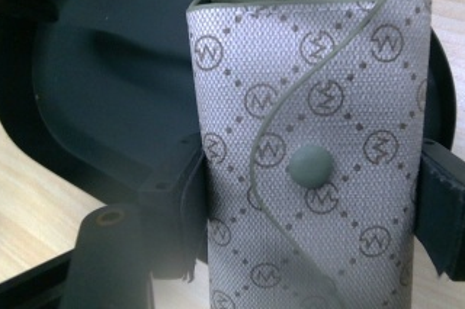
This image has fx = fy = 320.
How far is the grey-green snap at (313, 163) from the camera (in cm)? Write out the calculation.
Real size ~ 1.1 cm
Endpoints: (299, 185), (323, 148)
Size in the image = sqrt((323 - 299)**2 + (185 - 148)**2) = 44 px
Distance = focal length * real size / size in the image = 320 * 1.1 / 44 = 8.0 cm
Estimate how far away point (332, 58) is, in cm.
7.1
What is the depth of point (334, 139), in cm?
7.6
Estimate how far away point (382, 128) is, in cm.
7.5
